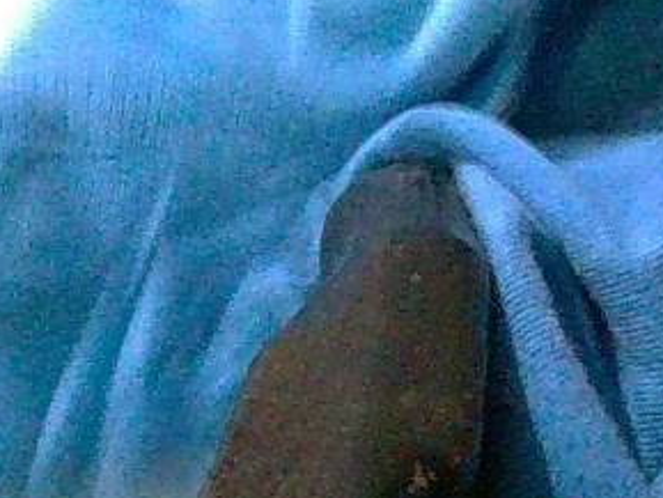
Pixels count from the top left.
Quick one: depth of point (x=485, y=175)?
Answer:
3.3 in.
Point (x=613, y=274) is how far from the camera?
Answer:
2.8 in.
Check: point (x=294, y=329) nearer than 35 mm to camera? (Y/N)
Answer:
N.
